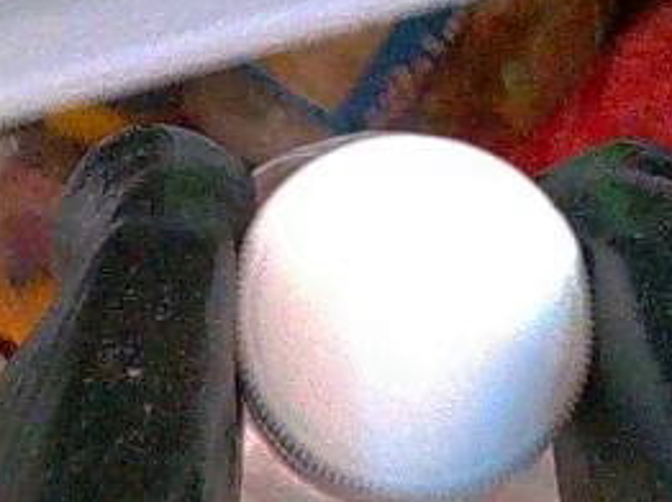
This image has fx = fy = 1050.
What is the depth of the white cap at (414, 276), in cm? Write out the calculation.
Actual size ≈ 2.9 cm
Endpoints: (414, 137), (414, 500)
Size in the image = 500 - 137 = 363 px
Distance from the camera = focal length * actual size / size in the image = 1050 * 2.9 / 363 = 8.4 cm
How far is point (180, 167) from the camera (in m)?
0.088
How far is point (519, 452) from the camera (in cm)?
7.7
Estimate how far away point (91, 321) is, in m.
0.068
